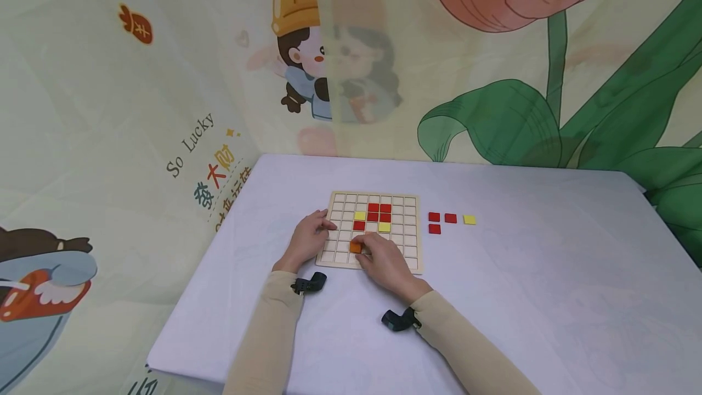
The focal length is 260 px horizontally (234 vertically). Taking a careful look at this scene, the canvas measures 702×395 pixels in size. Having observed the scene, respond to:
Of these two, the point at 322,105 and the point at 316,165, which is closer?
the point at 322,105

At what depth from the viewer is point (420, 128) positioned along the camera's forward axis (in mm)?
641

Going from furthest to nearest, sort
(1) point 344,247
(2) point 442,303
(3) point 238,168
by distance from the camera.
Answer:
(3) point 238,168 > (1) point 344,247 > (2) point 442,303

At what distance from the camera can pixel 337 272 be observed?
0.531m

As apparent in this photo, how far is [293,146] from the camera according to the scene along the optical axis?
0.754 m

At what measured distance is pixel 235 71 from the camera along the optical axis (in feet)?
1.834

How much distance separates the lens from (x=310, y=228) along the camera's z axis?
21.26 inches

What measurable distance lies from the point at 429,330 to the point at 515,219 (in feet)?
1.165

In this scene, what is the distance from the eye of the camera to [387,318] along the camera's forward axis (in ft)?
1.477

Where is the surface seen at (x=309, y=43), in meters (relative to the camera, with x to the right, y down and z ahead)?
(-0.083, -0.329, 0.497)

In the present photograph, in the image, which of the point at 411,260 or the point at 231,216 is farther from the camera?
the point at 231,216

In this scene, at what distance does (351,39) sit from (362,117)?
182 mm

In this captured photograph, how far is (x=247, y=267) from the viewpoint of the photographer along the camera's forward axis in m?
0.546

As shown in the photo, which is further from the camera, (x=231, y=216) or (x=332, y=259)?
(x=231, y=216)

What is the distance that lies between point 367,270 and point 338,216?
17.2 cm

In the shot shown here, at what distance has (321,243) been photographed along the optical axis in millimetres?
531

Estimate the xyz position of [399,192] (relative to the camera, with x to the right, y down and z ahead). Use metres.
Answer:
(0.119, -0.015, 0.654)

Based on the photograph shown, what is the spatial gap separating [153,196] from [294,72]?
0.388 metres

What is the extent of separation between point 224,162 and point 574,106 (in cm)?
81.2

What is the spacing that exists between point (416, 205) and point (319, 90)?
37.2cm

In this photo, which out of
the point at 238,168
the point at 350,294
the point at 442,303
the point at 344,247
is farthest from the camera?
the point at 238,168

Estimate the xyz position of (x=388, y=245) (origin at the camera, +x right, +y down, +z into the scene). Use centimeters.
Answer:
(6.9, 10.1, 49.2)

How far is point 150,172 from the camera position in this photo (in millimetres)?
449
